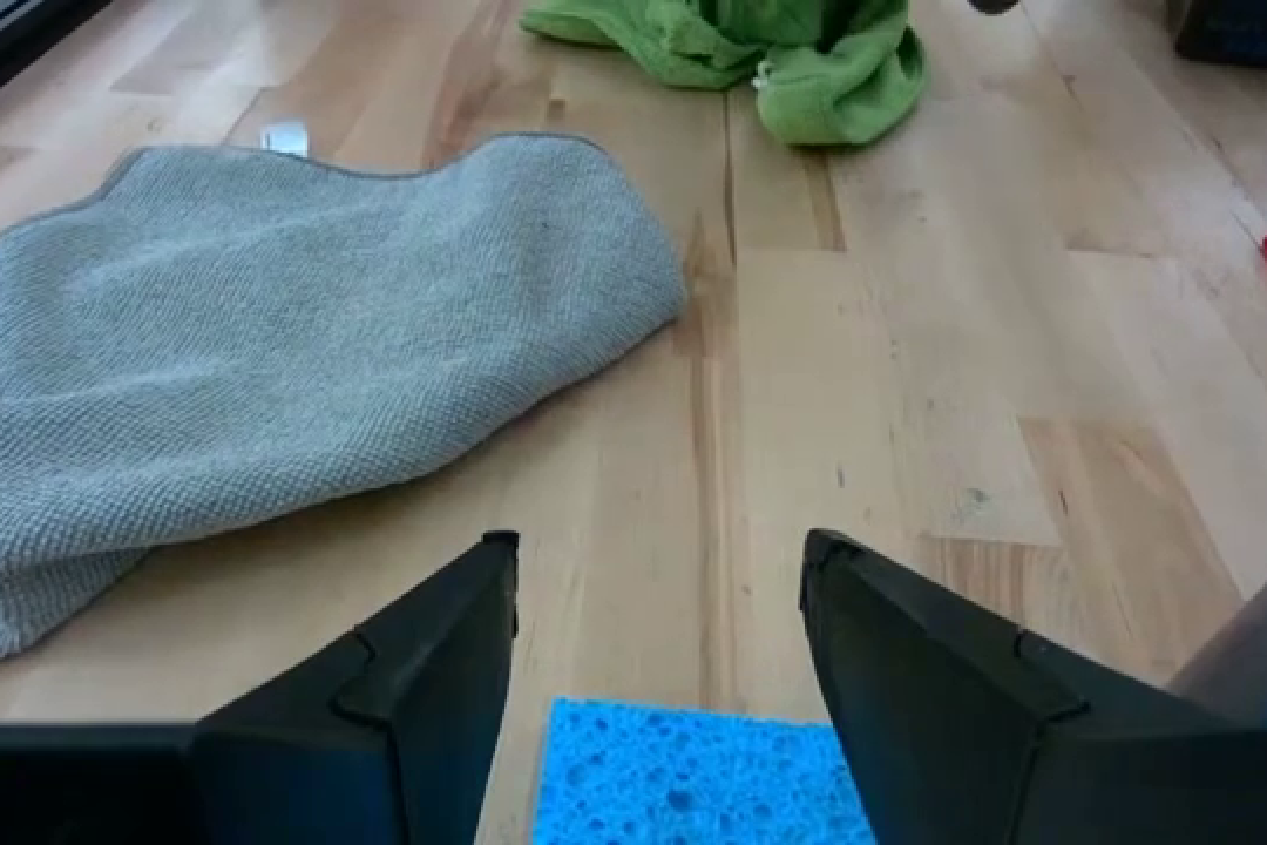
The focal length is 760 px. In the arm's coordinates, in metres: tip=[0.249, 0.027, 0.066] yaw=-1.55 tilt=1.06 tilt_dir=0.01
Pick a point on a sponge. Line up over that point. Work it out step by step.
Sponge: at (695, 771)
Going straight down, the gripper lands at: (642, 732)
Error right in the picture ≈ 0.011 m
Error up in the picture ≈ -0.007 m
Picture right, in the arm's axes = (cos(yaw), sin(yaw)) = (cos(-1.55), sin(-1.55)) = (0.021, -1.000)
Picture up, in the arm's axes = (-sin(yaw), cos(yaw)) = (1.000, 0.021)
Move = error right × picture right + error up × picture up = 0.011 × (0.021, -1.000) + (-0.007) × (1.000, 0.021) = (-0.007, -0.011) m
Goal = tip + move = (0.249, 0.027) + (-0.007, -0.011) = (0.242, 0.016) m
Distance to move = √((-0.007)² + (-0.011)²) = 0.013 m
Already lined up (within 0.02 m)? 0.013 < 0.02, so yes
